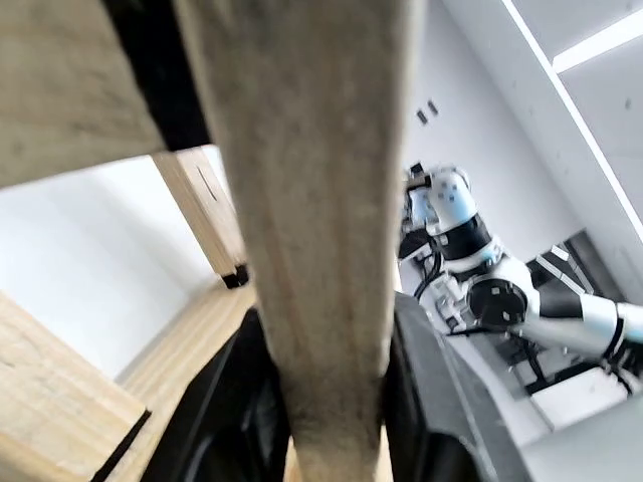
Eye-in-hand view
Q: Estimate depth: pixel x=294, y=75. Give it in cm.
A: about 3.8 cm
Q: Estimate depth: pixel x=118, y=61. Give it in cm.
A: about 4.0 cm
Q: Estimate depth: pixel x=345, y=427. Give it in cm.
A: about 6.9 cm
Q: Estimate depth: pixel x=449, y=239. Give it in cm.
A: about 33.0 cm
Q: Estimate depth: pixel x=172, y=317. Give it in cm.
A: about 22.8 cm
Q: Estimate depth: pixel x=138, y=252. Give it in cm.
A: about 23.3 cm
